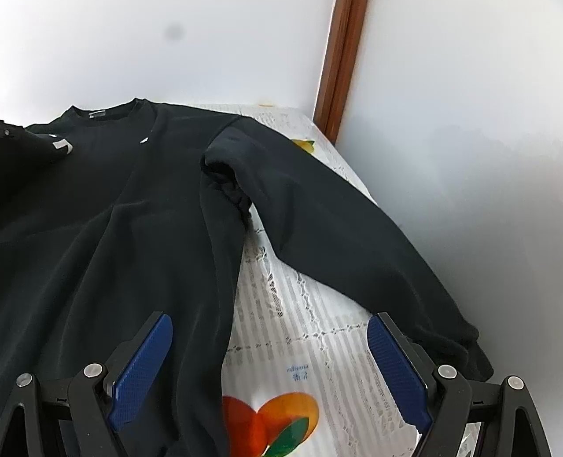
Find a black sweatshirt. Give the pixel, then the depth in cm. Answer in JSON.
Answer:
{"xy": [96, 240], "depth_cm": 20.5}

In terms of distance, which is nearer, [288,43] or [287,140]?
[287,140]

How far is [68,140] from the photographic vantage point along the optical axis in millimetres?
348

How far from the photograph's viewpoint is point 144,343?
3.12 inches

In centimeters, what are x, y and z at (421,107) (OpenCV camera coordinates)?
(21.5, -18.6, 34.7)

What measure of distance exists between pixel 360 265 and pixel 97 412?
9.26 inches

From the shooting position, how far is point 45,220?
219 mm

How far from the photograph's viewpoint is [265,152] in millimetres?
336

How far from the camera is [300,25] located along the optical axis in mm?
457

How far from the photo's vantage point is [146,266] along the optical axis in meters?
0.203

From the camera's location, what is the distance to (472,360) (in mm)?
191

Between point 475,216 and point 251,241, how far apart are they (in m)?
0.279

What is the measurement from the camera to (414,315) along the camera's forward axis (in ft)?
0.700

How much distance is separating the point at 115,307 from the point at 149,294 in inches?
1.19

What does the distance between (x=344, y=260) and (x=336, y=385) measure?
4.57 inches

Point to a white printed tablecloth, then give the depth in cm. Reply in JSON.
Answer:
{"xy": [299, 329], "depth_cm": 21.0}

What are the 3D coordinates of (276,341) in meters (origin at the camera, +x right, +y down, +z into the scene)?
(-0.004, 0.088, 0.200)

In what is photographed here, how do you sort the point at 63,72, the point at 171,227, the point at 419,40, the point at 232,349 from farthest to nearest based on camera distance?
the point at 63,72, the point at 419,40, the point at 171,227, the point at 232,349

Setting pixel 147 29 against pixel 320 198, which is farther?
pixel 147 29
